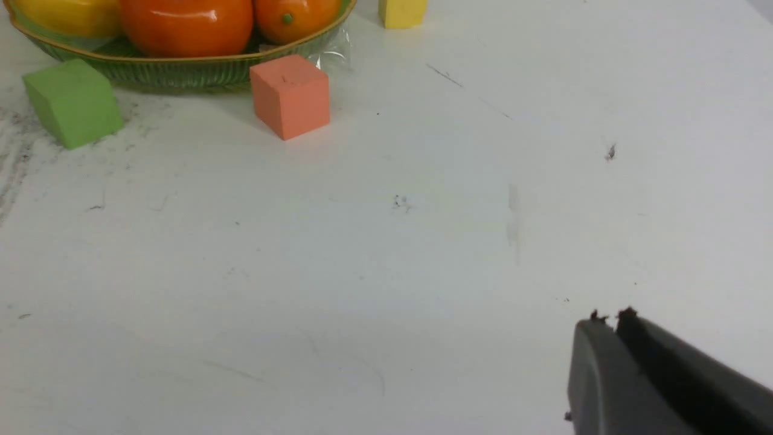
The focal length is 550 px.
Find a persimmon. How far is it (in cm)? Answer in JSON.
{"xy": [288, 19], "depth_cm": 37.5}
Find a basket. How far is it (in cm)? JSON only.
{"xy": [133, 70], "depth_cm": 34.0}
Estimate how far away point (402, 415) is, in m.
0.225
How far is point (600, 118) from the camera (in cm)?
39.5
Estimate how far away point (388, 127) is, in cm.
36.7
